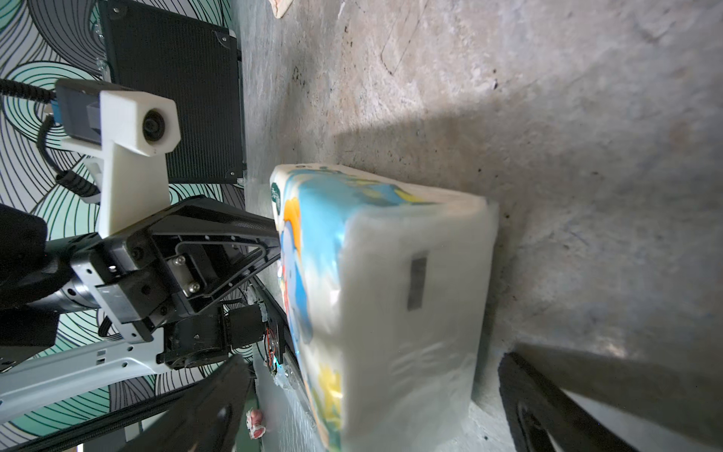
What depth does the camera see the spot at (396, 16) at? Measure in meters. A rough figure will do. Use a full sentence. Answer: The spot at (396, 16) lies at roughly 0.14 m from the camera.
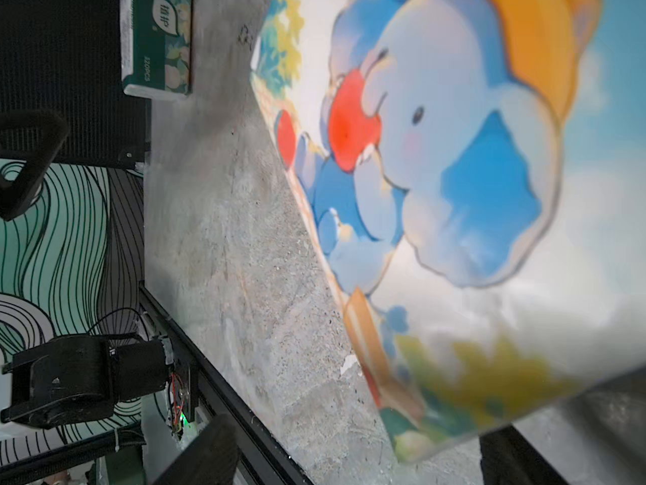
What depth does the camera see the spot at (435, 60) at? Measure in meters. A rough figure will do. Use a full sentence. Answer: The spot at (435, 60) lies at roughly 0.06 m from the camera.
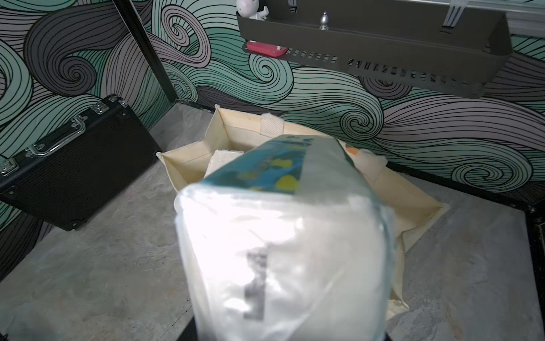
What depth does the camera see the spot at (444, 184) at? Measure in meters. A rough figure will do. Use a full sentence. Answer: The spot at (444, 184) lies at roughly 0.61 m from the camera.
